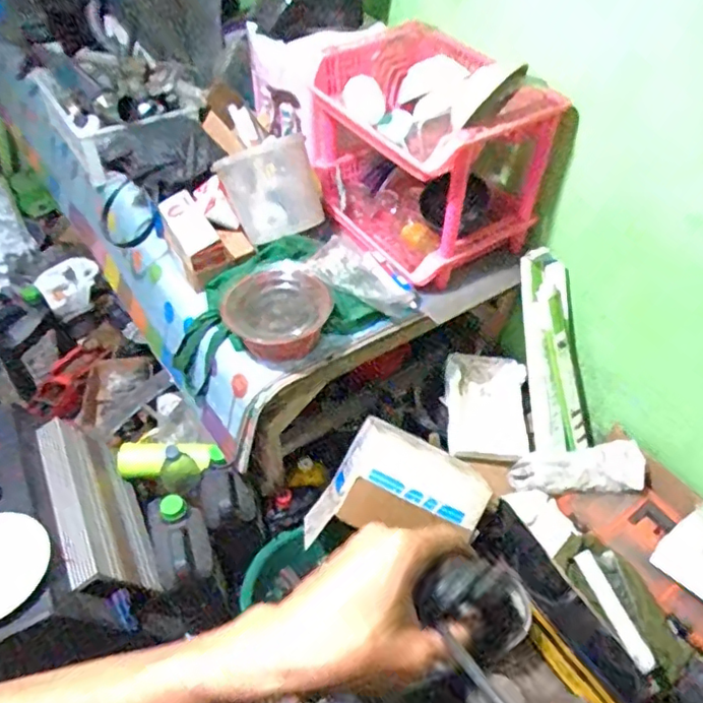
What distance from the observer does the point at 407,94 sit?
4.027 feet

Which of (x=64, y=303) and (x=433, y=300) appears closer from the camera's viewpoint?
(x=433, y=300)

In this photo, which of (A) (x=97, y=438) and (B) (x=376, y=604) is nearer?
(B) (x=376, y=604)

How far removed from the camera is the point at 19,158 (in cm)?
194.2

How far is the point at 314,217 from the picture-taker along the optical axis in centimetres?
129.4

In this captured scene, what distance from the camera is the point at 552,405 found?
1.375m

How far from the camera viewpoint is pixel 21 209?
90.02 inches

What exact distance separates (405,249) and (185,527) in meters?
0.757

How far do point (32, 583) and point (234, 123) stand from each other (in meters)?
1.080

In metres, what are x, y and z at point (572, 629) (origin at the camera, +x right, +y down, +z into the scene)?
(0.470, 0.591, 1.270)

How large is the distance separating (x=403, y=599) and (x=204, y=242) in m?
1.042

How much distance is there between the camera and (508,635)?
4.203 feet

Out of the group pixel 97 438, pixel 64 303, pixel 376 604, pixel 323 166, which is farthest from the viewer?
pixel 64 303

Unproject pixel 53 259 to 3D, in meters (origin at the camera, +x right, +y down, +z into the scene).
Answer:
(-1.064, -0.328, 2.129)

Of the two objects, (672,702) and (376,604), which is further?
(672,702)

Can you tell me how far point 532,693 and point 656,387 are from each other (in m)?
0.705

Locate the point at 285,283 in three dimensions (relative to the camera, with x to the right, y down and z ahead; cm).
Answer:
(-12.6, -13.0, 114.5)

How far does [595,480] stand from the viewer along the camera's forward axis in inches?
52.70

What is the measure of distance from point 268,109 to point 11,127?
2.899ft

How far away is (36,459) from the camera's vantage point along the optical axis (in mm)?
1262

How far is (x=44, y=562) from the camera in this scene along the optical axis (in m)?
1.117

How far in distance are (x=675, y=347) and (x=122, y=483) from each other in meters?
1.301

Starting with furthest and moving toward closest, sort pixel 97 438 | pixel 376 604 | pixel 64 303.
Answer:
pixel 64 303 > pixel 97 438 > pixel 376 604
